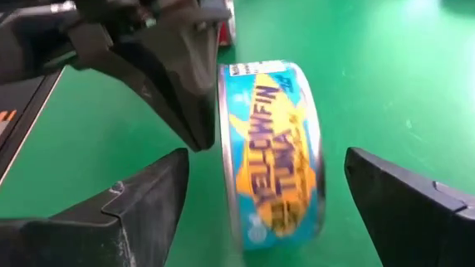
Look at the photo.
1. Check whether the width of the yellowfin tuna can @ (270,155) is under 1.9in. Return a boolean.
true
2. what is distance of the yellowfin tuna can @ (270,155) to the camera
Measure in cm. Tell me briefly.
Looking through the camera, the yellowfin tuna can @ (270,155) is about 9.8cm away.
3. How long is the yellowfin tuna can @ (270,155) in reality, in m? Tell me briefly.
Judging from the image, the yellowfin tuna can @ (270,155) is about 0.074m long.
